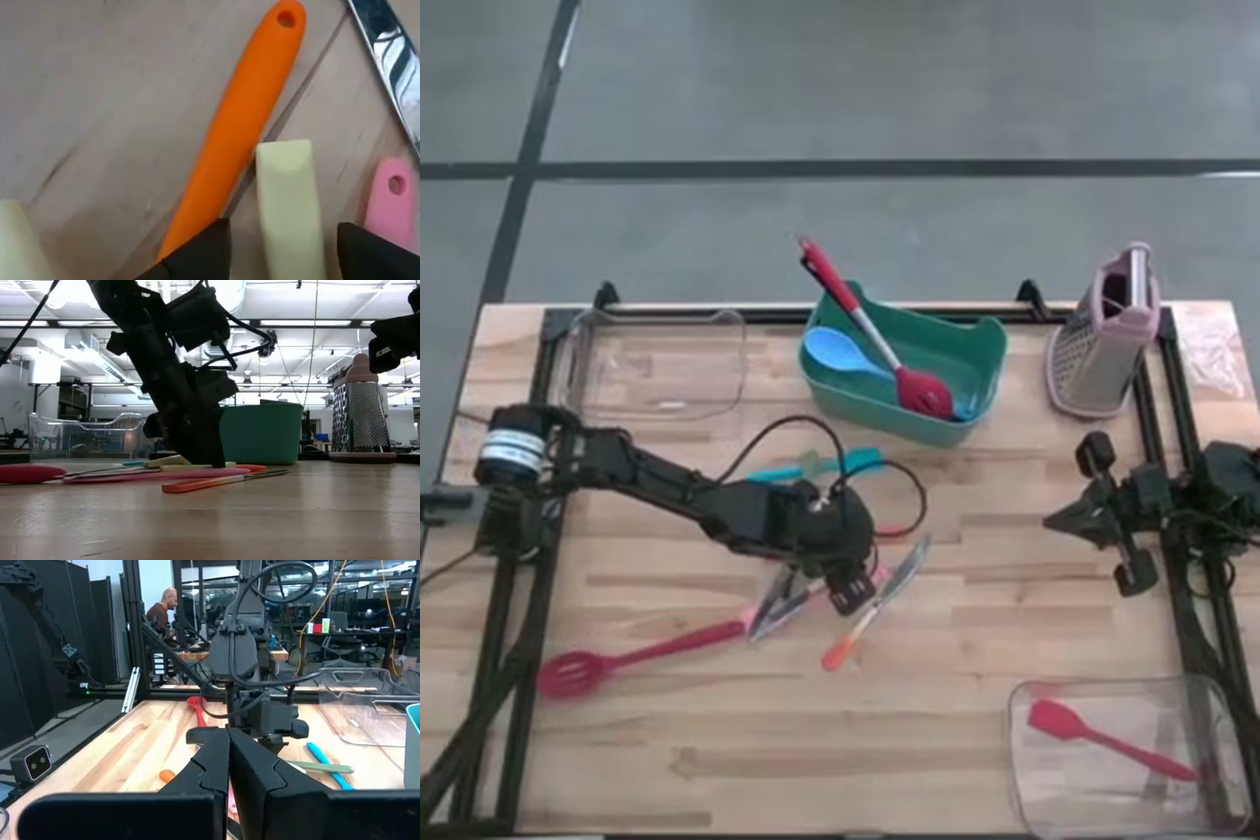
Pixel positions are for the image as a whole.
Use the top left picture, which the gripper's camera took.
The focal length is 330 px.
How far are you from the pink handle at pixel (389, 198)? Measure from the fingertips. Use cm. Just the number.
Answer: 3.7
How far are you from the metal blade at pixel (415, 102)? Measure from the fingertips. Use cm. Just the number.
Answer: 6.6
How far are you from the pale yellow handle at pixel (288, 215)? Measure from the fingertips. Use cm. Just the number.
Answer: 1.5
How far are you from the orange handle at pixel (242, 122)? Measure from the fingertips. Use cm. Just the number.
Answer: 3.9
